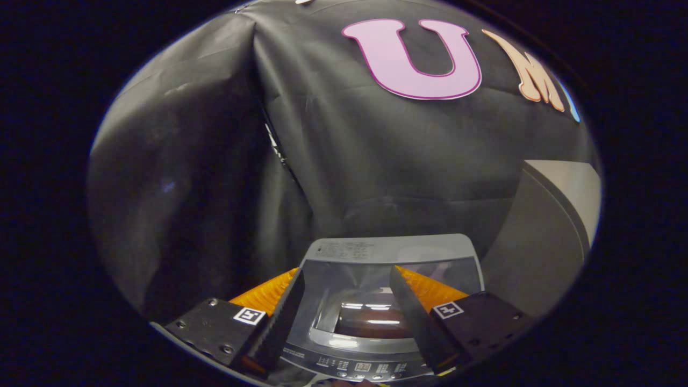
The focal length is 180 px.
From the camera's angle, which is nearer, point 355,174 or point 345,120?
point 345,120

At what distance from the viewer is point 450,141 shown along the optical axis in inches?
9.45

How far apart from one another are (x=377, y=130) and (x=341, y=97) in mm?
87

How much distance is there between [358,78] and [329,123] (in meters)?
0.10

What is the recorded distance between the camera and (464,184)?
28.2cm

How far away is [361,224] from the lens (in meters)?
0.36

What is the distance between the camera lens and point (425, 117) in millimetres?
226

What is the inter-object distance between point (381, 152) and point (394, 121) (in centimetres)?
6.7

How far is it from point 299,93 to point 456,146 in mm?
282

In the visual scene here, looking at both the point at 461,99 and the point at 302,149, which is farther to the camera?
the point at 302,149

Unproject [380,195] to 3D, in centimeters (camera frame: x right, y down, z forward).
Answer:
(6.5, -1.0, 34.4)

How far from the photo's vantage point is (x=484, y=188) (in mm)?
272

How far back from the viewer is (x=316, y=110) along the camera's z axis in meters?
0.26

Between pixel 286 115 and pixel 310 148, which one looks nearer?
pixel 286 115

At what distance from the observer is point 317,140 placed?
295 millimetres

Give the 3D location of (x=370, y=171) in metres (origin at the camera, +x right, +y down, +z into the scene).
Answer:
(0.042, -0.062, 0.320)

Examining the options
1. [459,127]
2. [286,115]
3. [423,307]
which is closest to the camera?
[423,307]

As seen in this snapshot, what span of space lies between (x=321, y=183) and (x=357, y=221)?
0.374ft

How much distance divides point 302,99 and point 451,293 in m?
0.34

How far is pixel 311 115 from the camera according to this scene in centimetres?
26.5

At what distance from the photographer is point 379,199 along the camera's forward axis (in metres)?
0.35

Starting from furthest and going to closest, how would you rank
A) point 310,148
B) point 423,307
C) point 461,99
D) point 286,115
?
point 310,148
point 286,115
point 461,99
point 423,307

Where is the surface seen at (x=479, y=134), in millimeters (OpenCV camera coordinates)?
(216, -126, 210)
